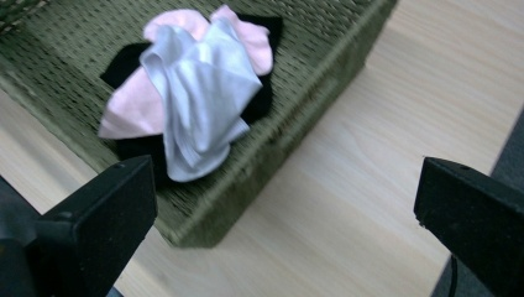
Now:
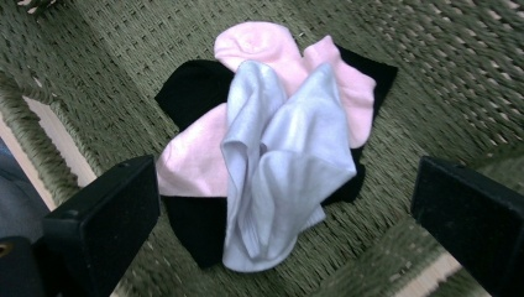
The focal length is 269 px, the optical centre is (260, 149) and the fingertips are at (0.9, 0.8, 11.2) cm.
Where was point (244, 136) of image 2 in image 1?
[158, 51]
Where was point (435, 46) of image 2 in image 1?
out of view
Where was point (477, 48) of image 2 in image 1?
out of view
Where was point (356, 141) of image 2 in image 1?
[261, 69]
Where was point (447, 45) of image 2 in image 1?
out of view
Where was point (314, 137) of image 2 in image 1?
[221, 63]
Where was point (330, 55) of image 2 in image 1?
[229, 16]
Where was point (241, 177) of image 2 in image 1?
[164, 89]
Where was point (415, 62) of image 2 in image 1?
[295, 12]
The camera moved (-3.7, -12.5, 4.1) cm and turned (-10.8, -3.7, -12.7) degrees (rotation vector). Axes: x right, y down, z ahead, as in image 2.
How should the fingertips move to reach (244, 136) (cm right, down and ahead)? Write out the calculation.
Same point in image 1: (158, 51)
Lens distortion: small
Corrected for the turn = (158, 51) rotated by (10.8, 3.7, 12.7) degrees = (200, -29)
Disparity in y = -29 - 136 = -165 px
Pixels from centre = -29 - 149 = -178 px
Depth = (focal length * move down - pixels from centre * move ahead) / disparity = (269 * (-12.5) - (-178) * 4.1) / (-165) = (-3362.5 - (-729.8)) / (-165) = -2632.7 / (-165) = 16.0 cm
Right of the camera = (x - centre x) * depth / focal length = (244 - 260) * 16.0 / 269 = -1.0 cm
Down from the camera = (y - centre y) * depth / focal length = (136 - 149) * 16.0 / 269 = -0.8 cm
From the fingertips = (right, down, depth) - fingertips = (-1.0, -0.8, 16.0) - (0.9, 0.8, 11.2) = (-1.9, -1.6, 4.8) cm
Would the fingertips close on that exact spot? no
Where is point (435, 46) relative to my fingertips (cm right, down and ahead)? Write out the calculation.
Same point in image 1: out of view, so can't triangulate
Depth by eye: about 20.7 cm
Right of the camera: about 13.6 cm
Down from the camera: about -8.0 cm
From the fingertips = (right, down, depth) - fingertips = (13.6, -8.0, 20.7) - (0.9, 0.8, 11.2) = (12.7, -8.8, 9.5) cm
Would the fingertips close on that exact spot? no
